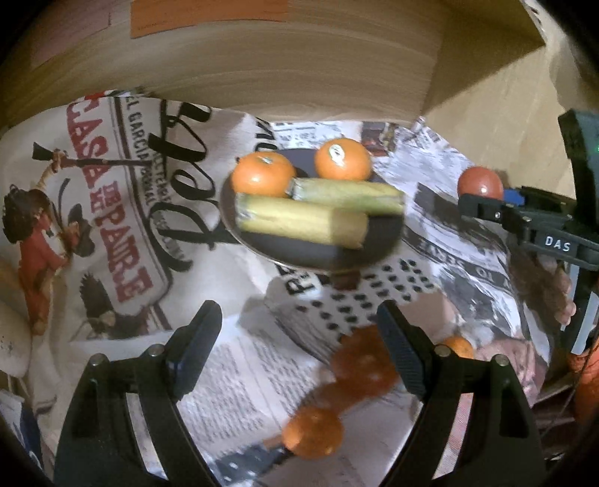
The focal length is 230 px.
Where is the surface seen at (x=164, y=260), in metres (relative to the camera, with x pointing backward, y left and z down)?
(-0.184, 0.123, 0.018)

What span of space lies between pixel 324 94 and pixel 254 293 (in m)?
0.320

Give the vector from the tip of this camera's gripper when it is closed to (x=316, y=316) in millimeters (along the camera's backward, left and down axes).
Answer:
(-40, -13, 23)

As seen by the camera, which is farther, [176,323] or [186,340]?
[176,323]

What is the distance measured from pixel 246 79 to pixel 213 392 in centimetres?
35.3

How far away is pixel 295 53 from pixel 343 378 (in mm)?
373

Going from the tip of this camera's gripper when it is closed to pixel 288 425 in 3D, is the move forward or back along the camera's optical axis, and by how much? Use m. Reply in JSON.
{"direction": "back", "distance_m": 0.033}

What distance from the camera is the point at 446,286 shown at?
7.60 inches

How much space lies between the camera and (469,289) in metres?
0.189

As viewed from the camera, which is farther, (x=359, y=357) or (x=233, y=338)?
(x=233, y=338)

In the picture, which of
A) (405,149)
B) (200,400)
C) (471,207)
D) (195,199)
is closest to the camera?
(200,400)

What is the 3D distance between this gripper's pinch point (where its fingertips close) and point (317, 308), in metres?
0.051

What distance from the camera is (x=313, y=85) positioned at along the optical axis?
0.298 meters

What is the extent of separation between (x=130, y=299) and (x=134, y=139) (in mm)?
148

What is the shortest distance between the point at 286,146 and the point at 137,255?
0.856ft

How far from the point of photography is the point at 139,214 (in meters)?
0.210

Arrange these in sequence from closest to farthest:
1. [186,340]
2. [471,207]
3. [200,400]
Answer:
1. [186,340]
2. [200,400]
3. [471,207]

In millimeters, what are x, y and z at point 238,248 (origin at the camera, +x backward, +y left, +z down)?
(-202, 55, 6)

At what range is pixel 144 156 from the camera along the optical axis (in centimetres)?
17.7

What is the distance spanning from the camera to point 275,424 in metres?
0.112

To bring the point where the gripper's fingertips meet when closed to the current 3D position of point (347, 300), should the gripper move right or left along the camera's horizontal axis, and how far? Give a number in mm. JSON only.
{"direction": "right", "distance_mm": 40}

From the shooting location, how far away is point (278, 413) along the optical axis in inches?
4.64

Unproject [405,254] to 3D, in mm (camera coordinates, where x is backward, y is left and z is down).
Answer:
(-217, -108, 13)

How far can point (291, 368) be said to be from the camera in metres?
0.141

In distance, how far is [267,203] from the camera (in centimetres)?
18.3

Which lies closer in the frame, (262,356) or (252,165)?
(262,356)

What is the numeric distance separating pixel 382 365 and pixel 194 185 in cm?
25.7
